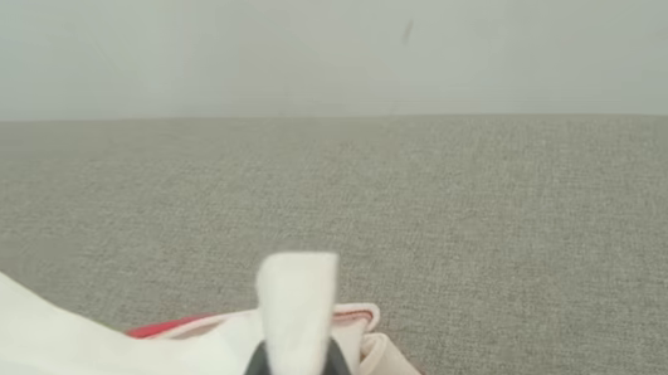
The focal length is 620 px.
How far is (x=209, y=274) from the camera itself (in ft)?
0.799

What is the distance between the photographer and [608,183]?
278mm

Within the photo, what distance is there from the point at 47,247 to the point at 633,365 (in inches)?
9.50

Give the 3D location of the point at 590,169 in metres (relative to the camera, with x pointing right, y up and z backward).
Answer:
(0.115, 0.007, -0.291)

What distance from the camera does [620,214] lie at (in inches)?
10.01

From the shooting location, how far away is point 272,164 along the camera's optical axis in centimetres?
32.3

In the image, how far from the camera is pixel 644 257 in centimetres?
22.8

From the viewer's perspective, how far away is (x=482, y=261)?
235mm

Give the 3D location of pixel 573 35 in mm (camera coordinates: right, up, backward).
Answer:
(164, 101, -465)

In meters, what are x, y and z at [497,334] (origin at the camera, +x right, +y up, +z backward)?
(0.054, -0.048, -0.201)

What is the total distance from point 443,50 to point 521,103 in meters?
0.071

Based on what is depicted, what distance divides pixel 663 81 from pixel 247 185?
31.5cm

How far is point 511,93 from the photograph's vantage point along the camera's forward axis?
0.499m

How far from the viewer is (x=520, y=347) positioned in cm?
19.4

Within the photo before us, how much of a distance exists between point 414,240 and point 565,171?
0.284 ft

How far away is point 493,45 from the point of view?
488 millimetres
